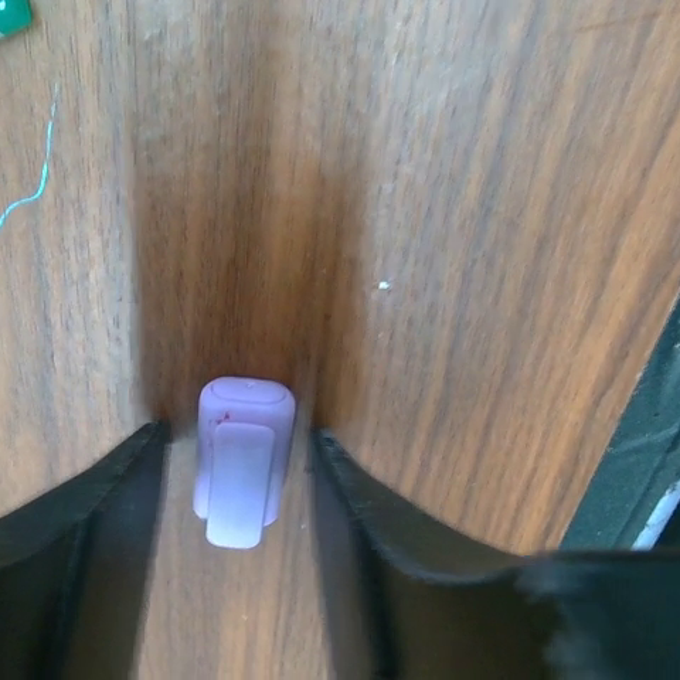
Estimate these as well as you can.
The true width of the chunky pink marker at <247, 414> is 0.022 meters.
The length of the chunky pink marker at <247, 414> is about 0.045 meters.
